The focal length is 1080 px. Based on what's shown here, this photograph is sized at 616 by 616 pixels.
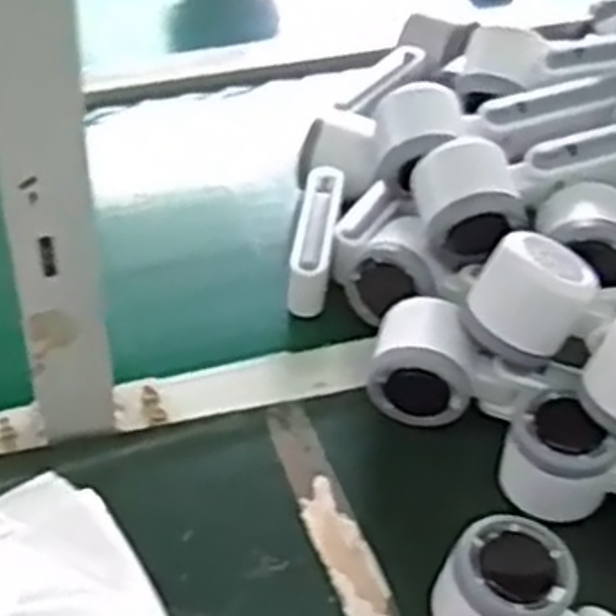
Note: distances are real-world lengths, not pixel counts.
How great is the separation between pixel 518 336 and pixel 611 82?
21.5cm

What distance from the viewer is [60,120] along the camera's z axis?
462 mm

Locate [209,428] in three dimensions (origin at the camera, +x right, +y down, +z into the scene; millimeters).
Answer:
(-56, 68, 604)

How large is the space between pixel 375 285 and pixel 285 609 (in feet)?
0.738

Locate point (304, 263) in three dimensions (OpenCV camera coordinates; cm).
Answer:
(-0.3, -2.6, 67.6)

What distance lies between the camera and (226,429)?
60.9 cm

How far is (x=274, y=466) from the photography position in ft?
1.957

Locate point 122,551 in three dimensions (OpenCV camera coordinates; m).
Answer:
(-0.085, 0.111, 0.483)

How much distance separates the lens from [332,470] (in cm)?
60.1

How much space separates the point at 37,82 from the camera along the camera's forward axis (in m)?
0.445

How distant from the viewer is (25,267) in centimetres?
50.3

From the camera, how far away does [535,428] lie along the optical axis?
1.889 feet

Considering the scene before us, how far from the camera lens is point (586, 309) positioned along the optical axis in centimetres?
59.6

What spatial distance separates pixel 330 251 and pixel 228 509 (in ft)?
0.633

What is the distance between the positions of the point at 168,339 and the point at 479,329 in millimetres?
200

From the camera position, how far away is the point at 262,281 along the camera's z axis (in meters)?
0.701

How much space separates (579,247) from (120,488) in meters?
0.291

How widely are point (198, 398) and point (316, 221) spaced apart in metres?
0.148
